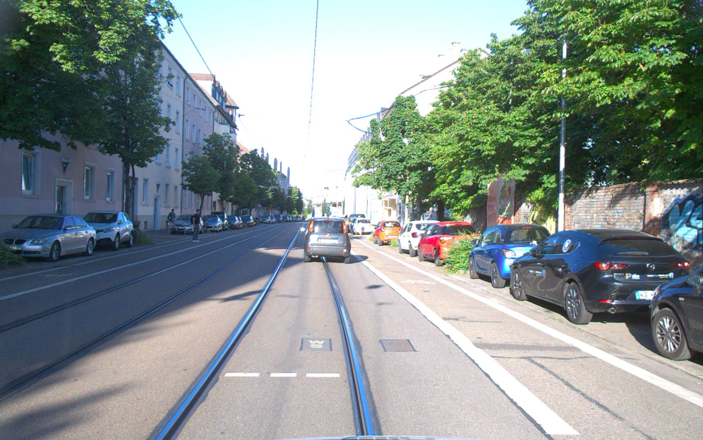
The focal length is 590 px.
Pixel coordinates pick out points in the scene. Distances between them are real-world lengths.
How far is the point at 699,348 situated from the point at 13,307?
9.84m

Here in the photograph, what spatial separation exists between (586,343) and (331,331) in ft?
11.0

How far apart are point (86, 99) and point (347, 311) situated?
39.3 feet

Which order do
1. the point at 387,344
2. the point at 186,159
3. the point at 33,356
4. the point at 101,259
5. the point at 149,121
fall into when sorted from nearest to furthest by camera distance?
the point at 33,356 → the point at 387,344 → the point at 101,259 → the point at 149,121 → the point at 186,159

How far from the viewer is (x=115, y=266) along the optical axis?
17331 mm

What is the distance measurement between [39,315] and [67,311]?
1.48 ft

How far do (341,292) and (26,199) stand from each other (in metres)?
18.5

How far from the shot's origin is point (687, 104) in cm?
1674

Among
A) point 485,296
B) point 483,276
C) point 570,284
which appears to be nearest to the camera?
point 570,284

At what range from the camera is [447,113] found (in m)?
35.6

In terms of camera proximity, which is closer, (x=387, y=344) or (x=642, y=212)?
(x=387, y=344)

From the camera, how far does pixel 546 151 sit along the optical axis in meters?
20.2

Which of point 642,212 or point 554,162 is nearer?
point 642,212

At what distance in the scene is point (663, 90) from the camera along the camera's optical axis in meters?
12.8

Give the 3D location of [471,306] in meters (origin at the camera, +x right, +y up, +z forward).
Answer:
(2.07, -1.56, 10.75)

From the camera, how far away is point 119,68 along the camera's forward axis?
16897mm

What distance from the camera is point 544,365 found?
642 centimetres

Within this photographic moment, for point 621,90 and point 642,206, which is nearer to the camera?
point 621,90

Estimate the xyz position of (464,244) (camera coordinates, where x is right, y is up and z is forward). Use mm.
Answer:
(3295, -834, 18218)

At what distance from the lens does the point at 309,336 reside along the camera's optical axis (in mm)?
7621

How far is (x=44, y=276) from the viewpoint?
14636 millimetres

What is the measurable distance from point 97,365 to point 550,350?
5132 millimetres

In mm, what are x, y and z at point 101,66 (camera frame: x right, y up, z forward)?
(-7270, 4049, 16792)
